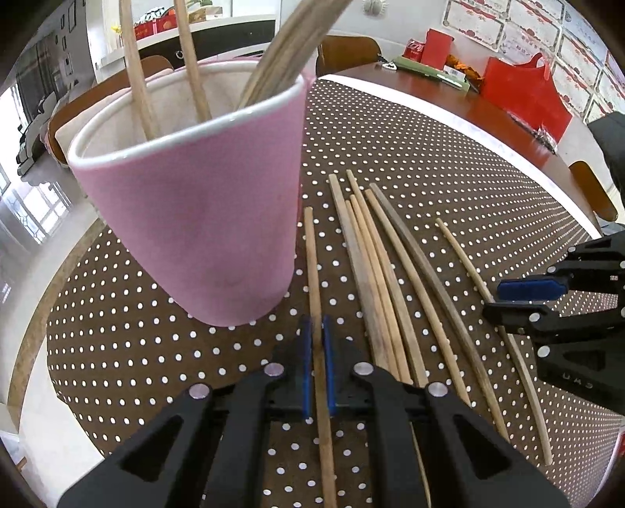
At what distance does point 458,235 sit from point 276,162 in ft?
0.57

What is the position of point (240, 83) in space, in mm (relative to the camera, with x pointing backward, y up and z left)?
(-77, 74, 31)

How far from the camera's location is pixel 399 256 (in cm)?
15.5

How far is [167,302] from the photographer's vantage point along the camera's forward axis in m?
0.12

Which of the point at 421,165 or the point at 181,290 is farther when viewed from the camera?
the point at 421,165

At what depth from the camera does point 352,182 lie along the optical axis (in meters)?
0.18

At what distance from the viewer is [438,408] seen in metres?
0.06

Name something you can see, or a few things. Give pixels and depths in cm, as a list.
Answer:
- pink cup (195, 219): 5.5 cm

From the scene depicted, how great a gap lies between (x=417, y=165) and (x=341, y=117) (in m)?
0.12

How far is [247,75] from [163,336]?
0.14 metres

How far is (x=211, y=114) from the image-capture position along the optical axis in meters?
0.09

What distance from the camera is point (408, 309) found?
13.8cm

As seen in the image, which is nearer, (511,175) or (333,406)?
(333,406)

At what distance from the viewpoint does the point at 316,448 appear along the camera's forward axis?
95 millimetres

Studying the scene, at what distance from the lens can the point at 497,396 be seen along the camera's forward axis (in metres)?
0.11

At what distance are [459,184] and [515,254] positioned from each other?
0.311 feet

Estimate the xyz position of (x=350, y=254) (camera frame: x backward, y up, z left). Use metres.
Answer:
(-0.153, 0.004, -0.023)

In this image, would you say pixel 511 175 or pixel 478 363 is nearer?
pixel 478 363
